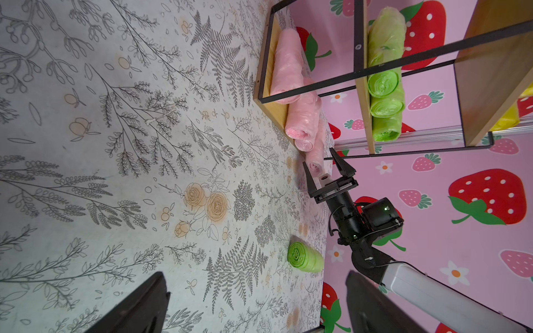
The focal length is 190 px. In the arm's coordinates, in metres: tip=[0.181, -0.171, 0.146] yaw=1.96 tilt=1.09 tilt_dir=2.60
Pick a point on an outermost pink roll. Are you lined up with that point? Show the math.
Outermost pink roll: pixel (287, 78)
Going straight down, the gripper lands at: (133, 240)
Offset right in the picture ≈ 0.215 m
Offset up in the picture ≈ 0.231 m
Picture right, in the arm's axes = (cos(yaw), sin(yaw)) = (cos(1.96), sin(1.96)) = (-0.379, 0.925)
Picture up, in the arm's axes = (-sin(yaw), cos(yaw)) = (-0.925, -0.379)
Move = offset right × picture right + offset up × picture up = 0.215 × (-0.379, 0.925) + 0.231 × (-0.925, -0.379) = (-0.295, 0.111) m
Target = tip + move = (0.181, -0.171) + (-0.295, 0.111) = (-0.114, -0.060) m
Length of the move = √((-0.295)² + 0.111²) = 0.315 m
Lined up (within 0.02 m)? 0.315 ≥ 0.02, so no
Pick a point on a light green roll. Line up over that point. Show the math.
Light green roll: pixel (387, 28)
Going straight down, the gripper lands at: (133, 240)
Offset right in the picture ≈ 0.266 m
Offset up in the picture ≈ 0.284 m
Picture right, in the arm's axes = (cos(yaw), sin(yaw)) = (cos(1.96), sin(1.96)) = (-0.379, 0.925)
Picture up, in the arm's axes = (-sin(yaw), cos(yaw)) = (-0.925, -0.379)
Move = offset right × picture right + offset up × picture up = 0.266 × (-0.379, 0.925) + 0.284 × (-0.925, -0.379) = (-0.364, 0.138) m
Target = tip + move = (0.181, -0.171) + (-0.364, 0.138) = (-0.183, -0.033) m
Length of the move = √((-0.364)² + 0.138²) = 0.389 m
Lined up before moving (within 0.02 m)? 0.389 ≥ 0.02, so no
